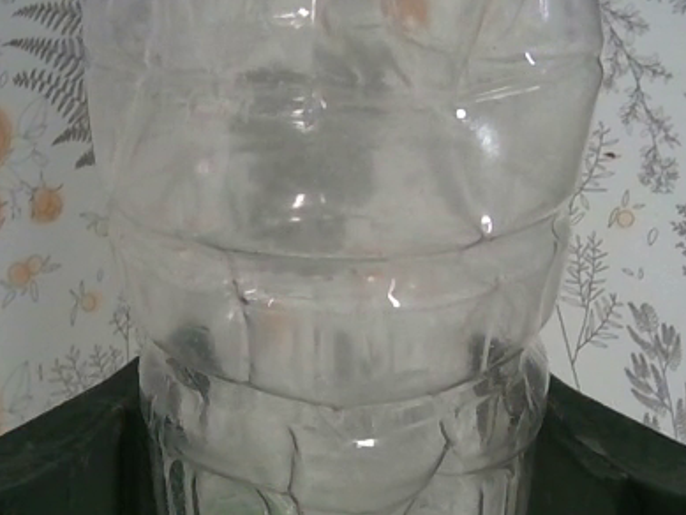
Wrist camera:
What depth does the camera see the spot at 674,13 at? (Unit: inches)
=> 13
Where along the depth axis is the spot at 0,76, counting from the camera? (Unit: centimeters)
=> 37
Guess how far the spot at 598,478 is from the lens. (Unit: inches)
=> 3
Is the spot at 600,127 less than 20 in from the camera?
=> Yes
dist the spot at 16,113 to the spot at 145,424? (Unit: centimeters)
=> 32
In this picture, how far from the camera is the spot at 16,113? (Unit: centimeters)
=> 37
